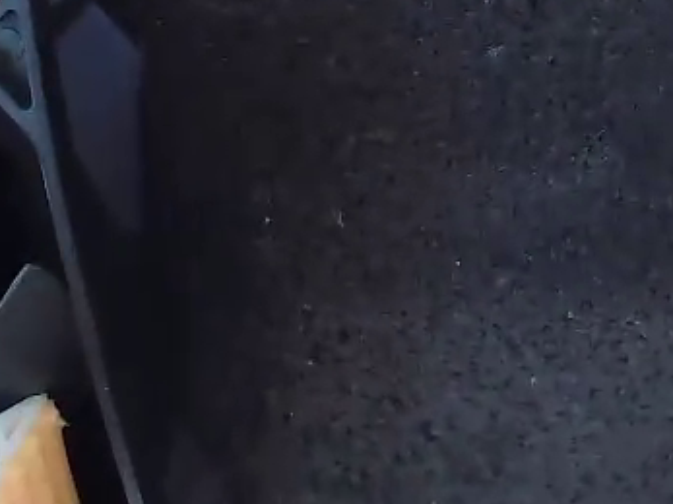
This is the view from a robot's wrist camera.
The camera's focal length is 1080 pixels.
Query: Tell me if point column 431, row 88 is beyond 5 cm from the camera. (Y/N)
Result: Y
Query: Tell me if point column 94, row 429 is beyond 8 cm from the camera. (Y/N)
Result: Y
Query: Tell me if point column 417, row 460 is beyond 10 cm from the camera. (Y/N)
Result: Y
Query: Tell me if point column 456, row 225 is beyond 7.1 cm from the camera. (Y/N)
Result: Y
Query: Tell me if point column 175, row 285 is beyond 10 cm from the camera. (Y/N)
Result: Y
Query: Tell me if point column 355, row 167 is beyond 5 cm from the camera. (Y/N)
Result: Y
